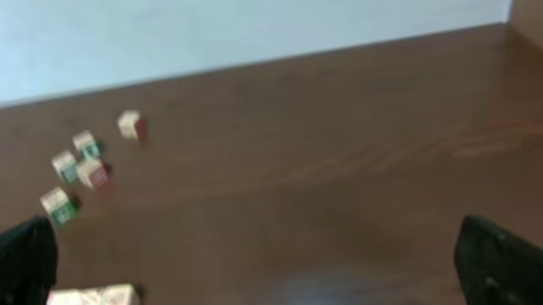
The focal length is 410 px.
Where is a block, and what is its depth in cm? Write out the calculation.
Pixel: (57, 203)
Edges: (49, 191), (68, 219)
Apparent span = sqrt((68 - 49)**2 + (219 - 191)**2) = 34 px
Physical span ~ 4.7 cm
Depth = focal length * physical span / apparent span = 410 * 4.7 / 34 = 56.7 cm
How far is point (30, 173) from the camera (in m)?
0.655
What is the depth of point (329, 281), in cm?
43.0
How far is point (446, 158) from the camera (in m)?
0.546
